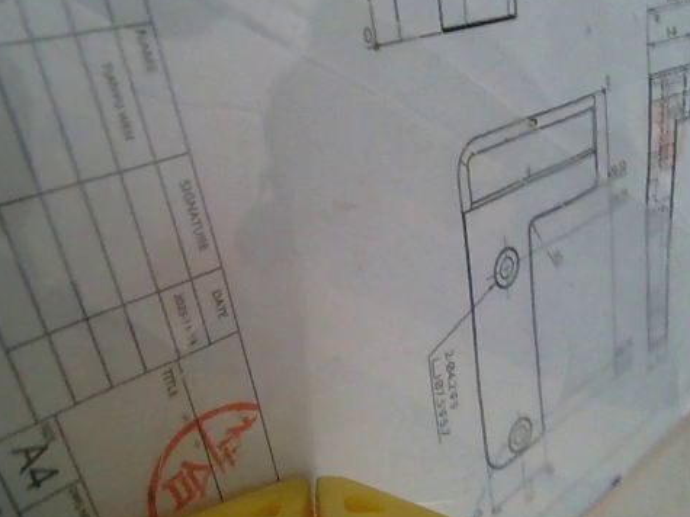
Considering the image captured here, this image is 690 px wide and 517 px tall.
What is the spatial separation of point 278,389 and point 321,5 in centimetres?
5.7

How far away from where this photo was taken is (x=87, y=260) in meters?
0.067

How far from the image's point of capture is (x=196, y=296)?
76 mm

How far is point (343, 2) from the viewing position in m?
0.085

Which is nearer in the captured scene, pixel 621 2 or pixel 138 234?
pixel 138 234

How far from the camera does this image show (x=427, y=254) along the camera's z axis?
10.4cm

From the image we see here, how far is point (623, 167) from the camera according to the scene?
0.142 m

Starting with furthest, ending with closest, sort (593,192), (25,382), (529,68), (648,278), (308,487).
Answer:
(648,278)
(593,192)
(529,68)
(308,487)
(25,382)

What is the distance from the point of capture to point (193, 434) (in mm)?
78

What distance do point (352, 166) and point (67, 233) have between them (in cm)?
4.3

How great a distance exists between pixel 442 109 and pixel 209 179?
0.045m

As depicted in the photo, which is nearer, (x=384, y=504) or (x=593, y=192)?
(x=384, y=504)

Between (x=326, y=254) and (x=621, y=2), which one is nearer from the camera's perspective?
(x=326, y=254)

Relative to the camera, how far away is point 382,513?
75 mm

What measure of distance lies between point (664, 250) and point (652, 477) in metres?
0.075

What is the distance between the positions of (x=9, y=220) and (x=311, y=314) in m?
0.045

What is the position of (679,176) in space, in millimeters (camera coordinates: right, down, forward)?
(89, -22, 162)

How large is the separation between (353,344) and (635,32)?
100 mm

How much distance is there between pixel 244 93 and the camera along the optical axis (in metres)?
0.077

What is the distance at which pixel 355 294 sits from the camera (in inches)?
3.70

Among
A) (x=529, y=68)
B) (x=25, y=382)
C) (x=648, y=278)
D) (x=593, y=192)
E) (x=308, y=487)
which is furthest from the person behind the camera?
(x=648, y=278)

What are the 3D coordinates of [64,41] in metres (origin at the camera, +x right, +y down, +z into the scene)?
(-0.031, -0.024, 0.062)

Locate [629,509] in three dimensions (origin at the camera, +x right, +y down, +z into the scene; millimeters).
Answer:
(87, 77, 177)
